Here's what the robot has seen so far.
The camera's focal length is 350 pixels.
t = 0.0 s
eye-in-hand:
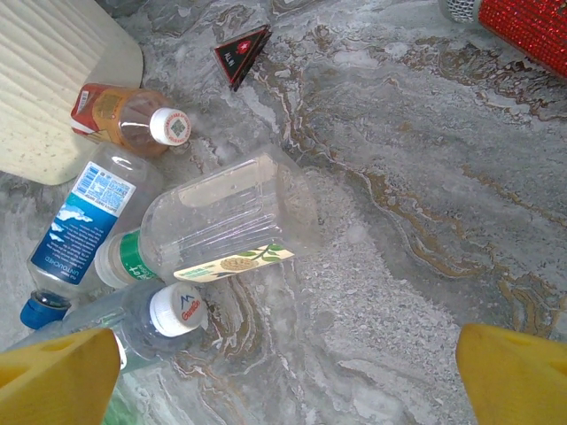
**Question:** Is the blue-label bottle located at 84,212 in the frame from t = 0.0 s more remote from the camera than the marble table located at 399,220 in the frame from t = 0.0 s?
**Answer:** yes

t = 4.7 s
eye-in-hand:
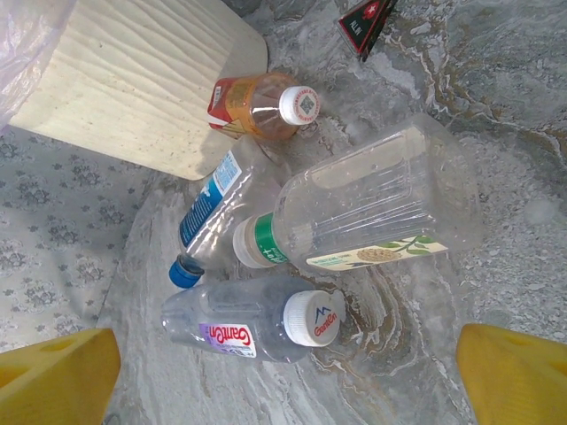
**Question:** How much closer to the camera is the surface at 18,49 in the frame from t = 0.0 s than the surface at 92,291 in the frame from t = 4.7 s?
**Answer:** 371 millimeters

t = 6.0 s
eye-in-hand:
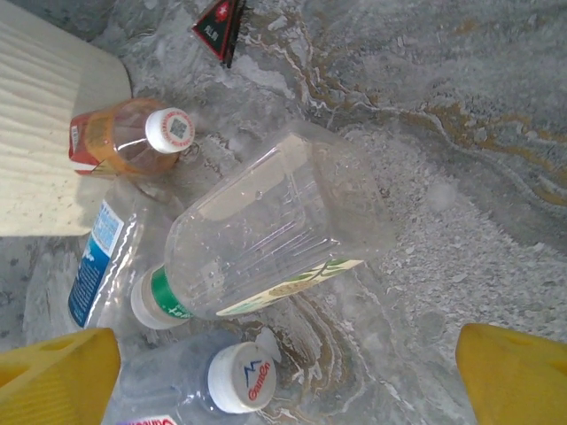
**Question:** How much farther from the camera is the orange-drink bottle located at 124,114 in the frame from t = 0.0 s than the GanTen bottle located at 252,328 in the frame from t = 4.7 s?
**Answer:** 82 millimeters

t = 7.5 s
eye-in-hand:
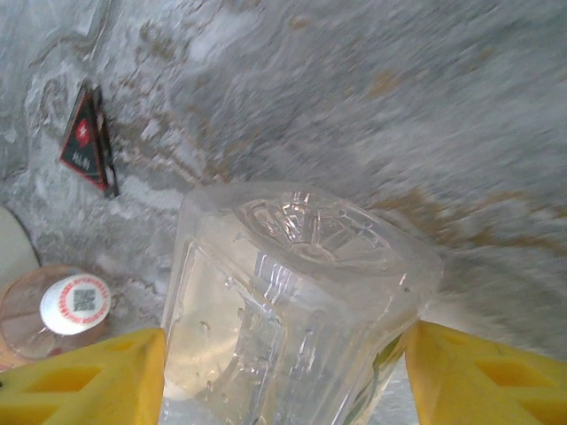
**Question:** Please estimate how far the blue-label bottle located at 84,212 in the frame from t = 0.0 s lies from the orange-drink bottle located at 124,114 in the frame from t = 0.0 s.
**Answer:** 89 millimeters

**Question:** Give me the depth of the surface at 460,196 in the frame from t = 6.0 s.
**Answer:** 143 millimeters

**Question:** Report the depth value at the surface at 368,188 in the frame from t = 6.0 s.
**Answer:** 158 millimeters

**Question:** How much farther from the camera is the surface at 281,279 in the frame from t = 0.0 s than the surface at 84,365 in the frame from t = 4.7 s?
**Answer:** 145 millimeters

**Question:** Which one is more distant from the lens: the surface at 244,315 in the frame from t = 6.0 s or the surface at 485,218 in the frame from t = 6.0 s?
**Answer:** the surface at 244,315 in the frame from t = 6.0 s

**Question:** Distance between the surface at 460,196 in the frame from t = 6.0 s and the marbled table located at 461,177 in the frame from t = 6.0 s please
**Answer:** 8 millimeters

